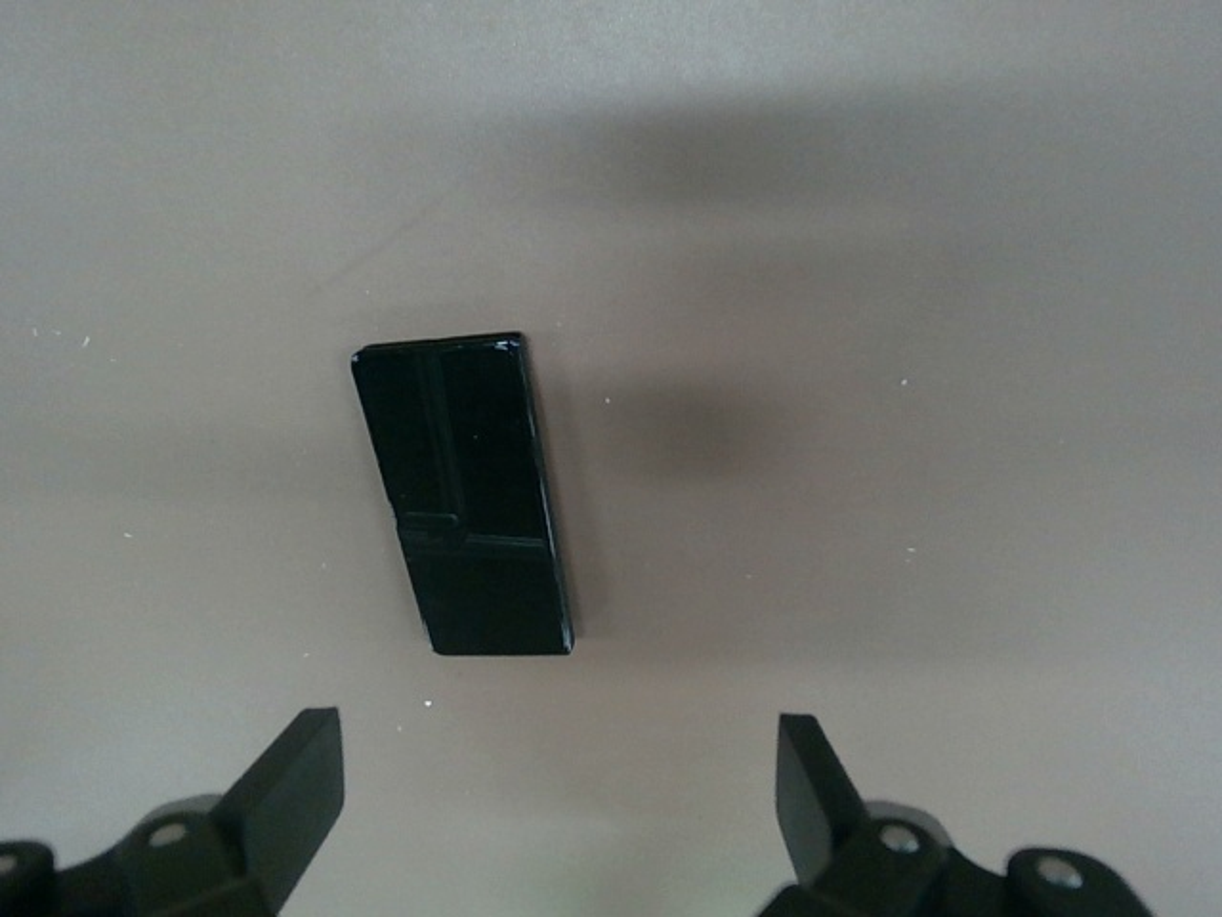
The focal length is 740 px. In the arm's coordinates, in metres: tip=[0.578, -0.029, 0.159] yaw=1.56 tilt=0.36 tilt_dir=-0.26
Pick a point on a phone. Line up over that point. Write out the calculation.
Phone: at (463, 493)
Spot straight below the gripper: (621, 428)
Error right in the image ≈ -0.069 m
Error up in the image ≈ -0.030 m
Image right, in the arm's axes = (cos(yaw), sin(yaw)) = (cos(1.56), sin(1.56)) = (0.011, 1.000)
Image up, in the arm's axes = (-sin(yaw), cos(yaw)) = (-1.000, 0.011)
Move = error right · image right + error up · image up = -0.069 · (0.011, 1.000) + (-0.030) · (-1.000, 0.011) = (0.029, -0.069) m
Target = tip + move = (0.578, -0.029) + (0.029, -0.069) = (0.607, -0.098) m
Distance to move = √(0.029² + (-0.069)²) = 0.075 m
Lined up before moving (within 0.02 m)? 0.075 ≥ 0.02, so no
